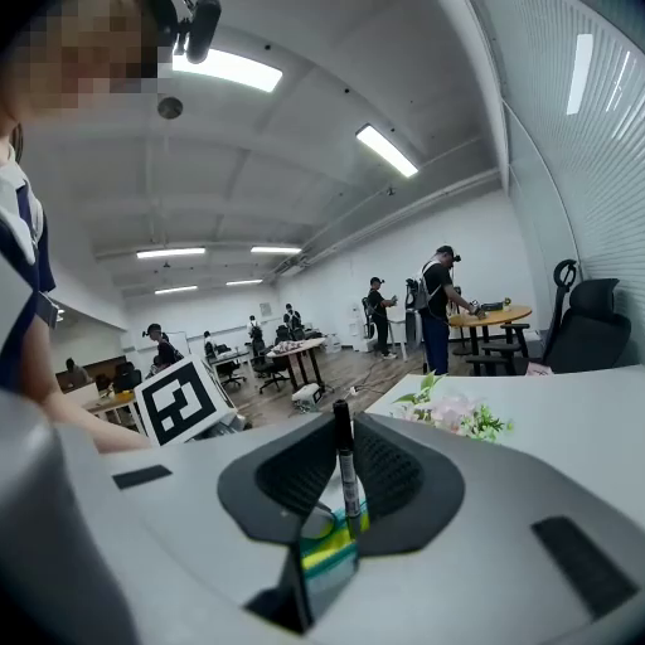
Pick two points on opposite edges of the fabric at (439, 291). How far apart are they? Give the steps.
Real size ~ 53.7 cm
Edge pixels: (436, 263), (442, 319)
Size in pixels = sqrt((442 - 436)**2 + (319 - 263)**2) = 56 px
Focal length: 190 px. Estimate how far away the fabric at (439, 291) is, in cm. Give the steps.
Distance from the camera = focal length * real size / size in pixels = 190 * 53.7 / 56 = 182.2 cm
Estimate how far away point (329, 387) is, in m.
3.023
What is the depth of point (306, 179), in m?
2.897
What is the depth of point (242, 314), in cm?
593.0
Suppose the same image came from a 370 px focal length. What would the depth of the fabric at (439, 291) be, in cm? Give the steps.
Distance from the camera = focal length * real size / size in pixels = 370 * 53.7 / 56 = 354.8 cm
